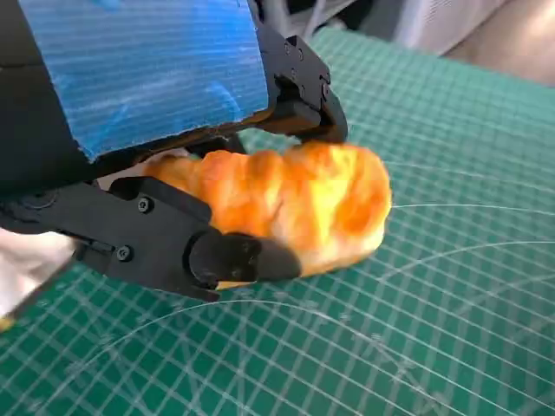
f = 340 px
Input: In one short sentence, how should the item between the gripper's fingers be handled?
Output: It should be held with gentle, even pressure so that it is neither crushed nor dropped.
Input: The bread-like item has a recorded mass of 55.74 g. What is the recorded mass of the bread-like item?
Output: 55.74 g
Input: What's the camera's distance to the mat located at (434, 329), in m? Leave out the unit.
Output: 0.145
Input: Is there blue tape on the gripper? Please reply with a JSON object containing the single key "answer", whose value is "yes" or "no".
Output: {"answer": "yes"}
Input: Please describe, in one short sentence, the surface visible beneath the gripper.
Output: It is a green surface marked with a pale grid and curved lines.
